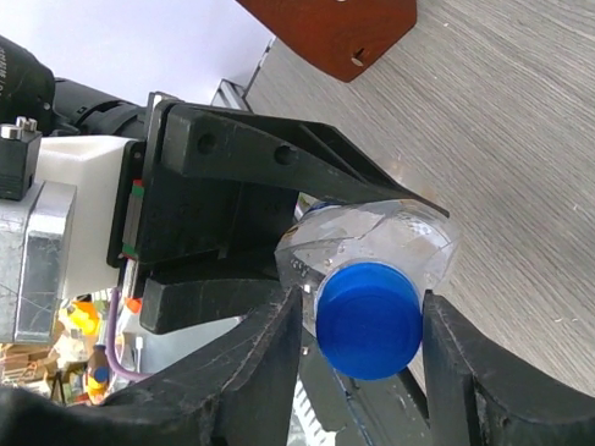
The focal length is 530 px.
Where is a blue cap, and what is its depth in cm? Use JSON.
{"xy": [368, 307], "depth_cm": 14.3}
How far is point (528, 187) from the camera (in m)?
0.357
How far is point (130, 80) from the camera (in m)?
0.691
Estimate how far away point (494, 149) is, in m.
0.382
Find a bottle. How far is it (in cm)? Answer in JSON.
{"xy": [379, 266], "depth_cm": 15.0}
